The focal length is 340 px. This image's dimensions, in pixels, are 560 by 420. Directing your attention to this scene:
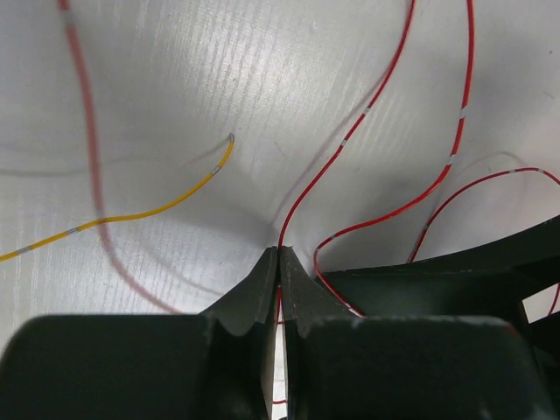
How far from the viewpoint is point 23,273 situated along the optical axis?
0.387ft

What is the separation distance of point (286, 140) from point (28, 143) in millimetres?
82

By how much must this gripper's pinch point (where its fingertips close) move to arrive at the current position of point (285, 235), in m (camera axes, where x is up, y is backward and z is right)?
(0.008, -0.003, 0.003)

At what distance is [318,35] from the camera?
11.3 centimetres

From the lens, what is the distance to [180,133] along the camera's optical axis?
11.3 centimetres

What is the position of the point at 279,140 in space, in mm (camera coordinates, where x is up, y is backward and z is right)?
(28, -128, -1)

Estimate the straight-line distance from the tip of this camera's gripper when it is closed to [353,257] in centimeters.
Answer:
4.7

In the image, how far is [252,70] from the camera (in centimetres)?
11.1

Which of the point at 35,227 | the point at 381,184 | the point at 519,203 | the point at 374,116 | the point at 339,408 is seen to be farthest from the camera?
the point at 519,203

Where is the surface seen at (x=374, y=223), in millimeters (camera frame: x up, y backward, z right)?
(-4, -169, 46)

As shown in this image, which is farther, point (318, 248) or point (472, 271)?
point (318, 248)

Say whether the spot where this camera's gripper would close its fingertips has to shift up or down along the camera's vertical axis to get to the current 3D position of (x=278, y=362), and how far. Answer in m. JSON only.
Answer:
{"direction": "down", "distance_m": 0.066}

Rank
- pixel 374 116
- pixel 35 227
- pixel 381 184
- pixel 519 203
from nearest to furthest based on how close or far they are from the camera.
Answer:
pixel 35 227
pixel 374 116
pixel 381 184
pixel 519 203

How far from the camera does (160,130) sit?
0.110 metres

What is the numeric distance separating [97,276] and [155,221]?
0.031 metres

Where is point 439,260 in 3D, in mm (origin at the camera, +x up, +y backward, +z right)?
(-21, -157, 72)

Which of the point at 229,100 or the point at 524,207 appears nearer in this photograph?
the point at 229,100

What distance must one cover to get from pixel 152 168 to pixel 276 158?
45 mm

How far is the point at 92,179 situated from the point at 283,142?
67mm

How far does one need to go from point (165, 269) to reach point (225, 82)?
0.249ft

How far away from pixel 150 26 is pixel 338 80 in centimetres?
6.4

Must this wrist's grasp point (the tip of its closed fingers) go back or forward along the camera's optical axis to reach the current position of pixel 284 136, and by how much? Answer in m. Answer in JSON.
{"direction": "back", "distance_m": 0.022}

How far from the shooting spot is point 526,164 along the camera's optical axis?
0.191 meters

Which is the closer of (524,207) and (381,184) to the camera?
(381,184)

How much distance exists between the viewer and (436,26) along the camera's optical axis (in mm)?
127

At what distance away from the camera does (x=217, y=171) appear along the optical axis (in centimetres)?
12.5

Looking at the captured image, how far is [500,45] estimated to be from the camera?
142 mm
